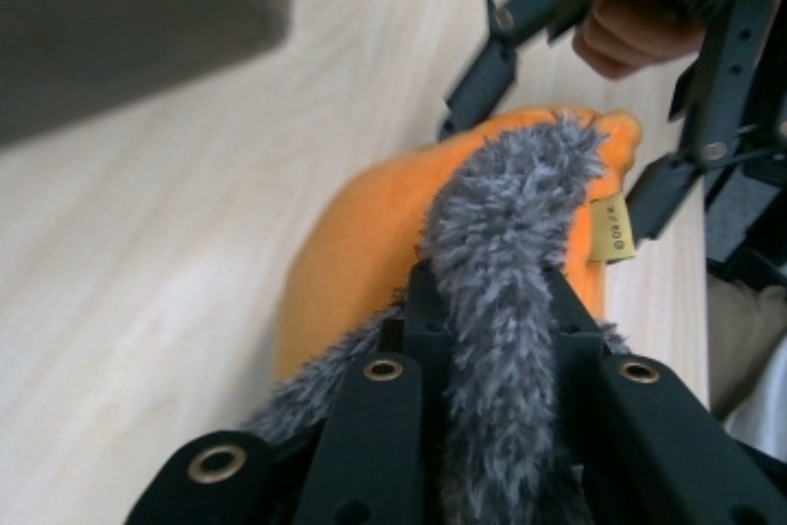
Input: In this wrist-camera image, is the grey fur farther from the camera than the small yellow tag or closer to it?
1. closer
2. farther
Output: 1. closer
Input: Which horizontal direction must the small yellow tag itself travel to be centred in the picture?
1. right
2. left
Output: 2. left
